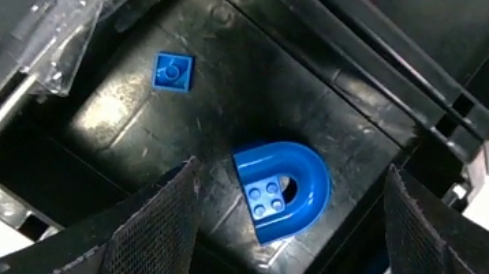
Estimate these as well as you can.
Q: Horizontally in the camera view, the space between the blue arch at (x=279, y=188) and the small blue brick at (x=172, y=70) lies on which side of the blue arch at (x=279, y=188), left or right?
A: left
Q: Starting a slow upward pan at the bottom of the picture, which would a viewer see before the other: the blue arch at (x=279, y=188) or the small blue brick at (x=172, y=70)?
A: the blue arch
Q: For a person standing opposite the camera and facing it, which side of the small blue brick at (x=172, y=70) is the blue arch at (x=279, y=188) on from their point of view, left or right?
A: left
